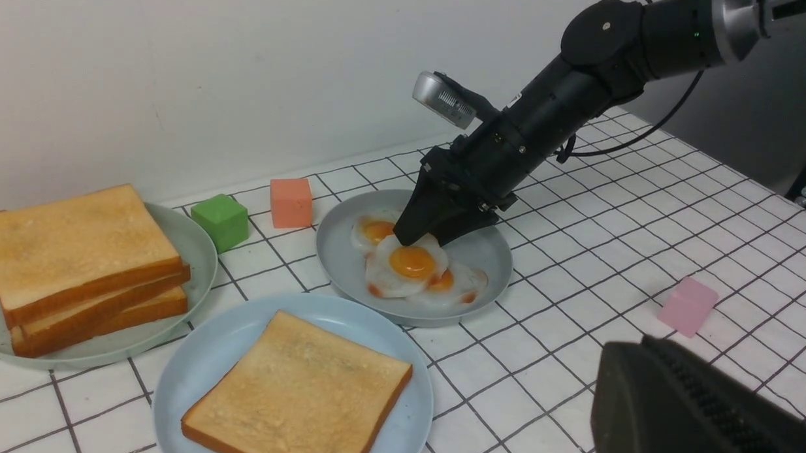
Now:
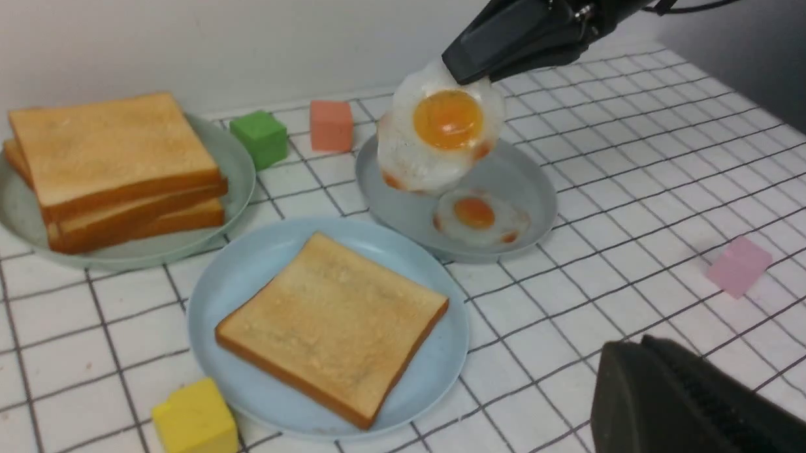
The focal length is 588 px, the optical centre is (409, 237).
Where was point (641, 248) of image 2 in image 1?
[595, 296]
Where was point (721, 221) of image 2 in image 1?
[669, 263]
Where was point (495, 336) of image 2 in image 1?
[460, 399]
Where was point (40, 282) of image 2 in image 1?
[6, 386]
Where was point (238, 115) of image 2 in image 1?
[199, 200]
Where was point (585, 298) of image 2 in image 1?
[545, 351]
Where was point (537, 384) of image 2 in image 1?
[503, 444]
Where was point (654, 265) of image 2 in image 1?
[609, 312]
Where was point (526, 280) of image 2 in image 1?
[487, 338]
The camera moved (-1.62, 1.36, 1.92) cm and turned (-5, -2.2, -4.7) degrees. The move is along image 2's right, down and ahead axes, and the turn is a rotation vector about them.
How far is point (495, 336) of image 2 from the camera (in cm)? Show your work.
In image 1: (460, 399)
Lens distortion: small
With the camera's turn undone = (460, 399) rotated by (5, 2.2, 4.7) degrees = (470, 350)
Disparity in x = 470 - 495 = -25 px
Pixels from centre = 470 - 409 = 61 px
Depth = (focal length × move right - pixels from centre × move ahead) / disparity = (588 × (-1.62) - 61 × 1.92) / (-25) = (-952.56 - 117.12) / (-25) = -1069.68 / (-25) = 42.8 cm
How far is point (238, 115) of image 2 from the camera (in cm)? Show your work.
In image 1: (199, 200)
Lens distortion: small
With the camera's turn undone = (199, 200) rotated by (5, 2.2, 4.7) degrees = (228, 133)
Disparity in y = 133 - 115 = 18 px
Pixels from centre = 133 - 237 = -104 px
Depth = (focal length × move down - pixels from centre × move ahead) / disparity = (588 × 1.36 - (-104) × 1.92) / 18 = (799.68 - (-199.68)) / 18 = 999.36 / 18 = 55.5 cm
